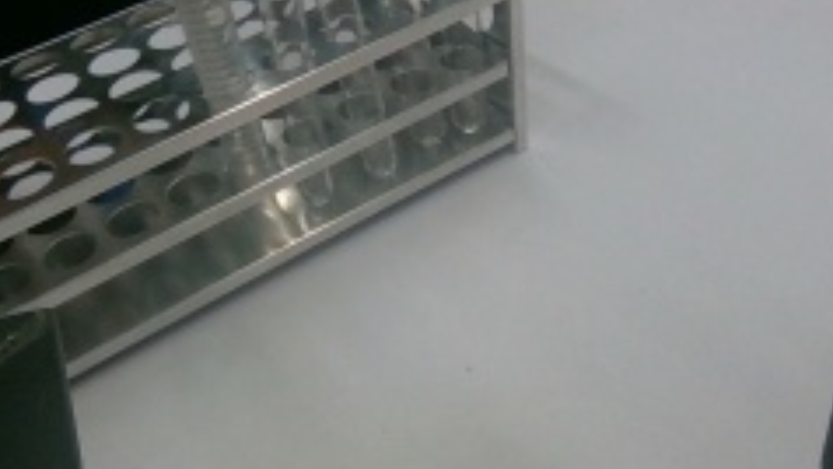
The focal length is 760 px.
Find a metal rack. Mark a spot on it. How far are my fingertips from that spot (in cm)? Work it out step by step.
Where the fingertips would meet: pixel (454, 398), depth ≈ 11.2 cm
Metal rack: pixel (47, 190), depth ≈ 22.4 cm
Forward = object depth - fingertip depth = 22.4 - 11.2 = 11.2 cm
Right of the fingertips ≈ -11.1 cm
Down from the fingertips ≈ -5.3 cm
Straight-line distance = √(forward² + right² + down²) = √(11.2² + (-11.1)² + (-5.3)²) = 16.6 cm
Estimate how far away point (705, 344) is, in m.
0.239
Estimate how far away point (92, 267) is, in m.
0.246
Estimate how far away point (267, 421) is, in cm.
24.7
